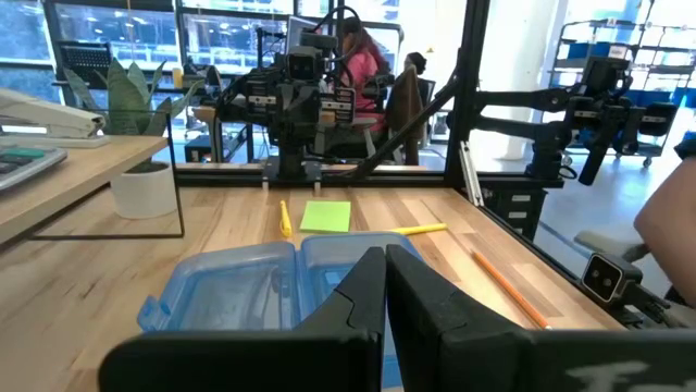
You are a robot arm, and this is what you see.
does the point at column 237, row 220 sit further than 1300 millimeters away from the lens
Answer yes or no.

No.

Depth reading at the point at column 120, row 182? A rough figure will do.

551 millimeters.

dist the point at column 237, row 220 to the point at column 533, row 315? A rough figure will do.

451 millimeters.

